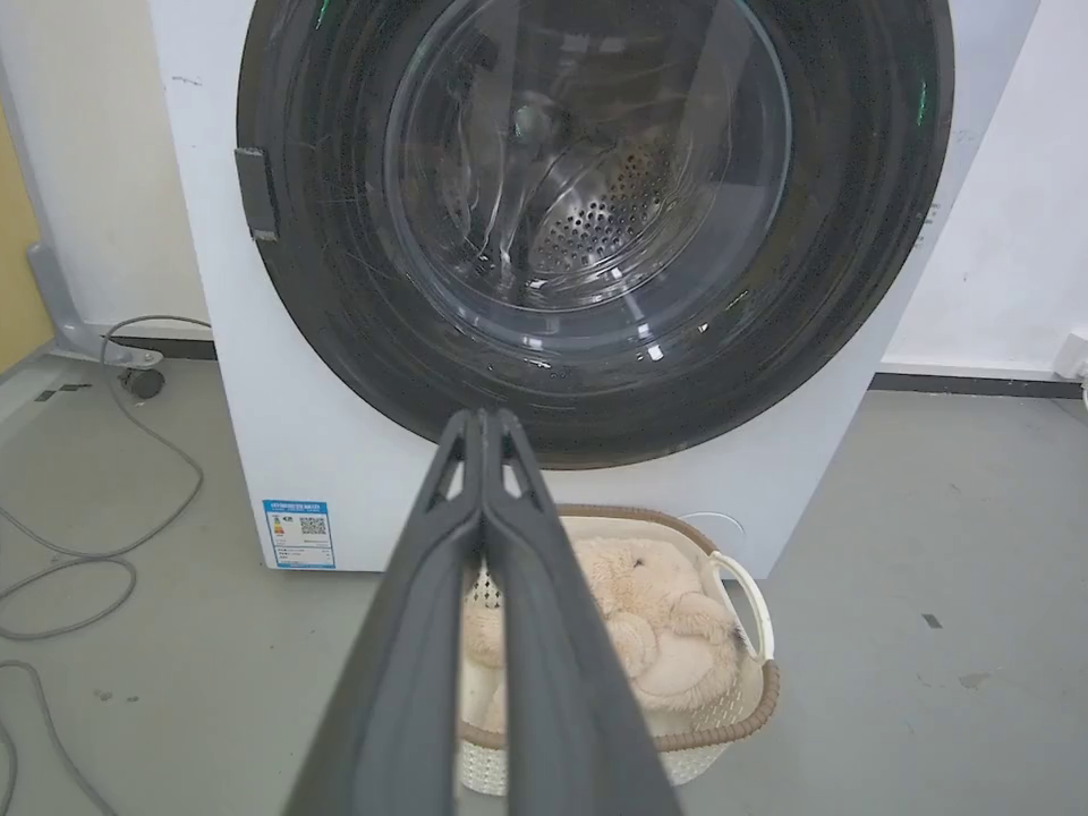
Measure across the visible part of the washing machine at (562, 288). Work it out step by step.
Actual size ≈ 60.3 cm
Edge pixels: (204, 288), (912, 288)
Apparent size = 912 - 204 = 708 px
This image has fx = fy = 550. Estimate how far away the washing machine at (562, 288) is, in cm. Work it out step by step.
Depth = focal length × actual size / apparent size = 550 × 60.3 / 708 = 46.8 cm
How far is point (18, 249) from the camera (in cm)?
88.6
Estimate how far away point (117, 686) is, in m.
0.556
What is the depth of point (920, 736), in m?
0.555
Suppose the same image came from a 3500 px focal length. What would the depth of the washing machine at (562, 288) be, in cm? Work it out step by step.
Depth = focal length × actual size / apparent size = 3500 × 60.3 / 708 = 298.1 cm
